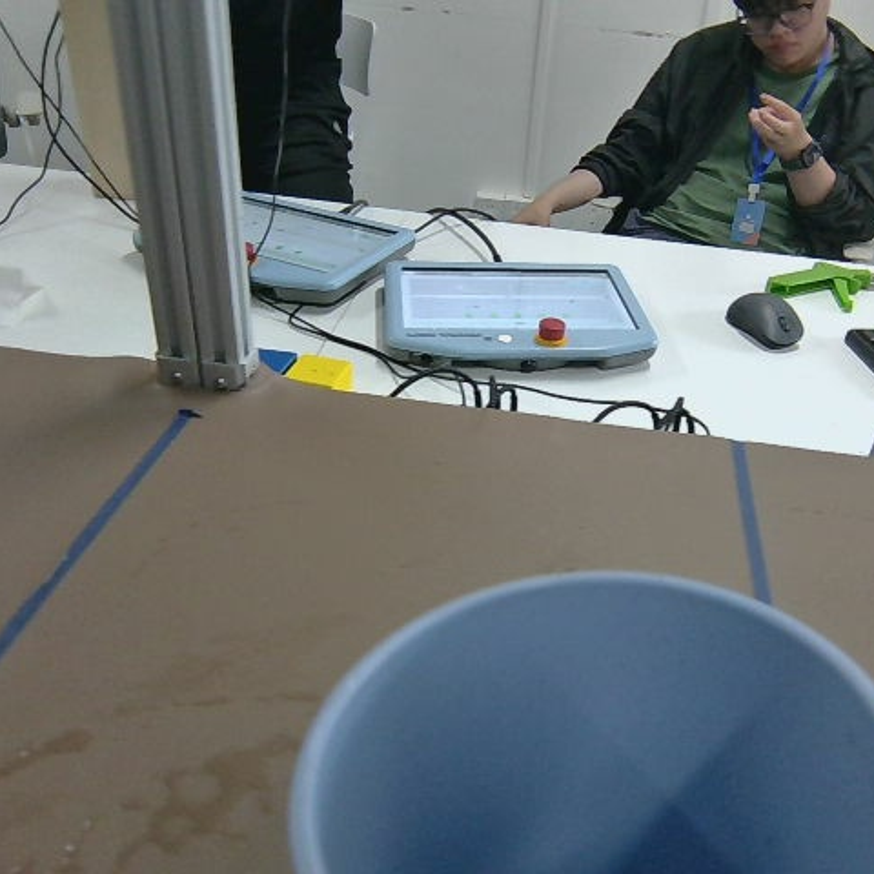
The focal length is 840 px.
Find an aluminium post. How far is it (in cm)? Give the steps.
Pixel: (184, 182)
Edges: (137, 198), (240, 190)
Size in pixels = sqrt((240 - 137)**2 + (198 - 190)**2) = 103 px
Real size ~ 6.5 cm
Depth = focal length * real size / size in pixels = 840 * 6.5 / 103 = 53.0 cm
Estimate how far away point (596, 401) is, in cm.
85.9
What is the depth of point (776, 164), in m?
1.649
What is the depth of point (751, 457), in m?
0.618
